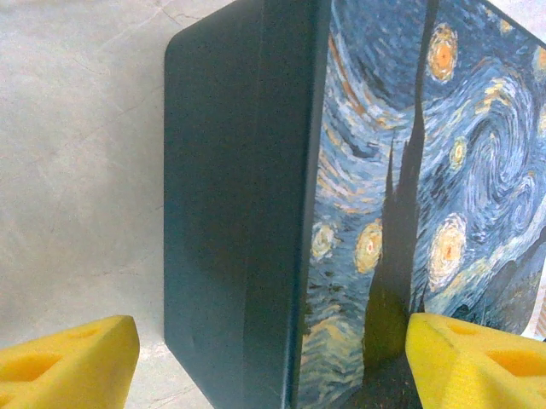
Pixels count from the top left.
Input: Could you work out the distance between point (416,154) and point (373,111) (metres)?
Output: approx. 0.020 meters
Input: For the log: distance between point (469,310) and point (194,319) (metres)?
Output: approx. 0.095 meters
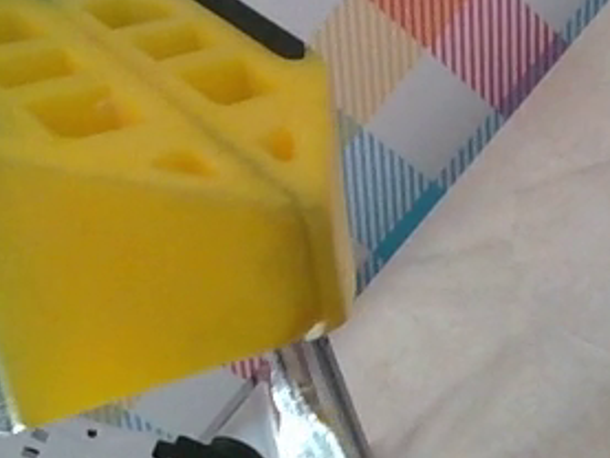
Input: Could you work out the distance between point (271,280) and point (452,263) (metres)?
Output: approx. 0.587 meters
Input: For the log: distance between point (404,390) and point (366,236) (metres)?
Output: approx. 0.216 meters
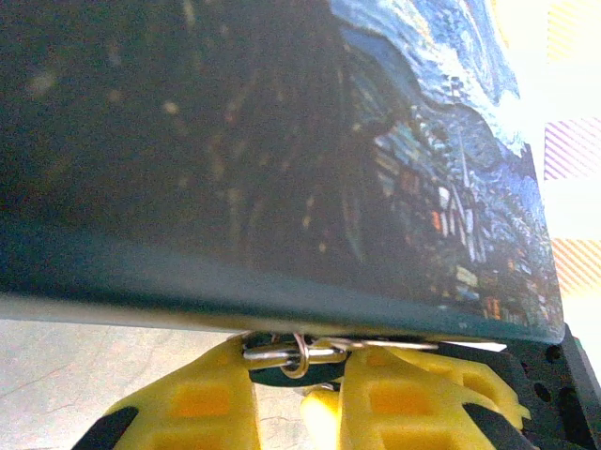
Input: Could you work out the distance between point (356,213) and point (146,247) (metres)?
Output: approx. 0.031 meters
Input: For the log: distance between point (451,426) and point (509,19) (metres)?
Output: approx. 0.461 meters
